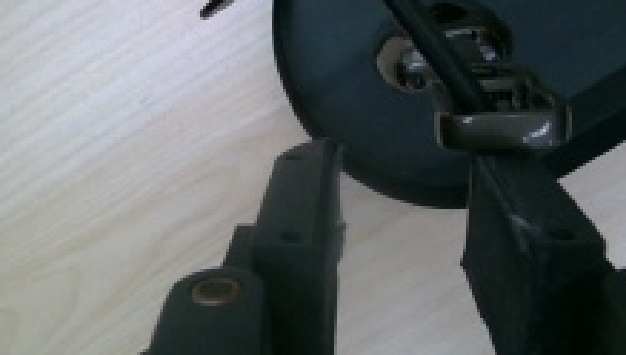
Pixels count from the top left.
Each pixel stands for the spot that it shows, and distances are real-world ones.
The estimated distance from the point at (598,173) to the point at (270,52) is 16.1 centimetres.
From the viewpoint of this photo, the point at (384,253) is 29.9 centimetres away.
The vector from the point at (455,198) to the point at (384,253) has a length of 4.4 centimetres.
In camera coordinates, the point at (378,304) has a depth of 30.7 centimetres.
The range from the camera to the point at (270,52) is 27.5 centimetres.
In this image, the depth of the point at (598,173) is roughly 28.2 centimetres.
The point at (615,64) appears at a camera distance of 26.7 centimetres.
